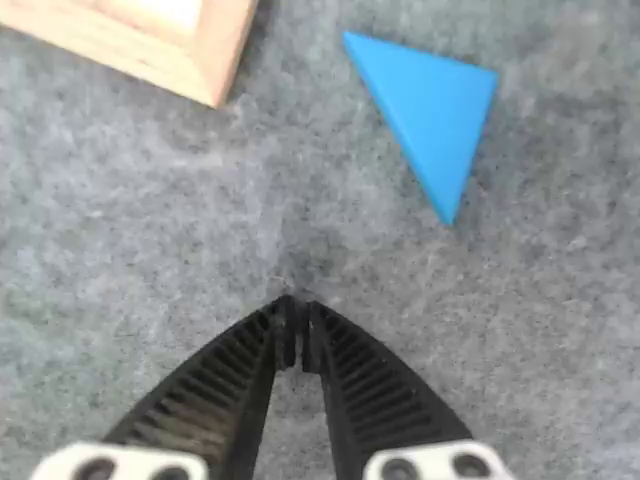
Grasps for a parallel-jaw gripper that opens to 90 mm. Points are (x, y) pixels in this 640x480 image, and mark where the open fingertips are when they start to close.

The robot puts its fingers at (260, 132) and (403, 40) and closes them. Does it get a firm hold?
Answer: No

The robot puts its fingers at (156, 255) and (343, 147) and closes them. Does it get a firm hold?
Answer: No

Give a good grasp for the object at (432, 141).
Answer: [[349, 161], [529, 51]]

